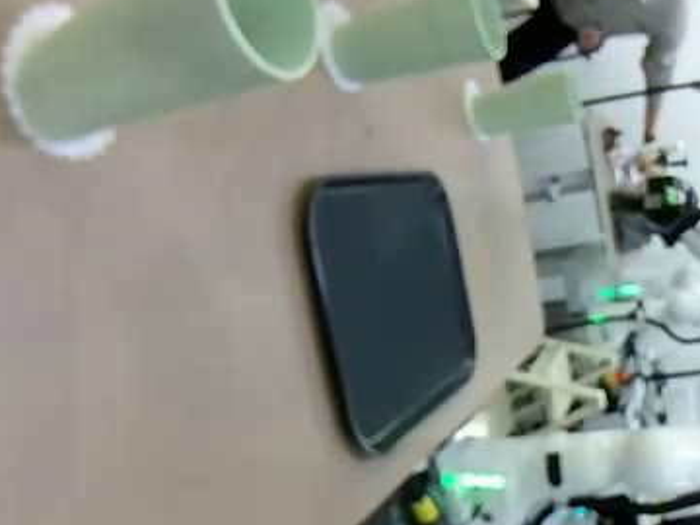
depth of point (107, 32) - 13in
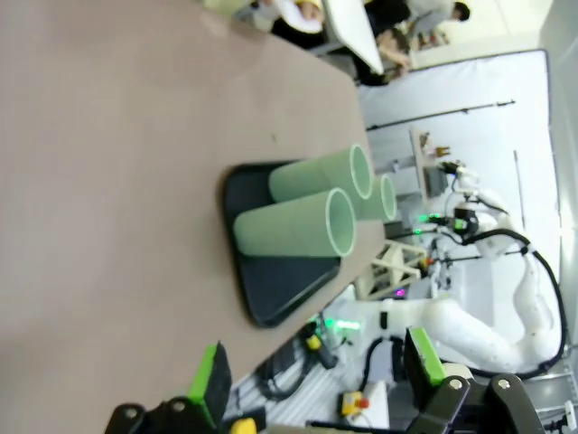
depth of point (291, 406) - 31in
